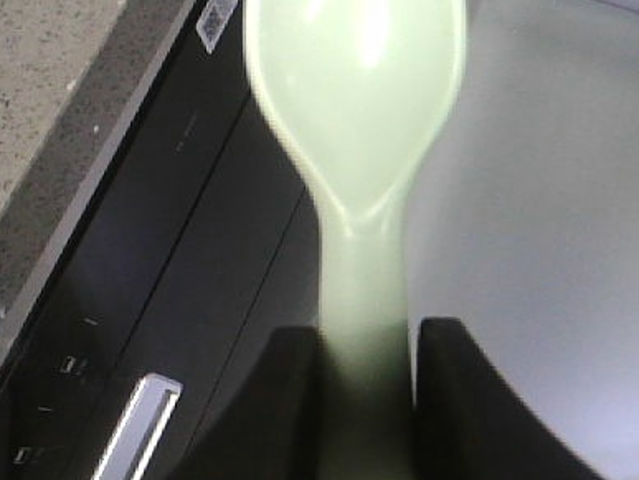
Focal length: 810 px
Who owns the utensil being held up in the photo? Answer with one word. Unknown
the depth at point (595, 238)? Maybe 43.1 inches.
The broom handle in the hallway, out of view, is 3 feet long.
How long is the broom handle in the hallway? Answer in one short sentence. The broom handle is 3 feet long.
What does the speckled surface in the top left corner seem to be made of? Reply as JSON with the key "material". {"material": "stone"}
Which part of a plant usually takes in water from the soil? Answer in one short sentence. The roots usually take in water from the soil.
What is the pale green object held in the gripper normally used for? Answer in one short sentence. It is normally used for scooping, stirring or eating food.
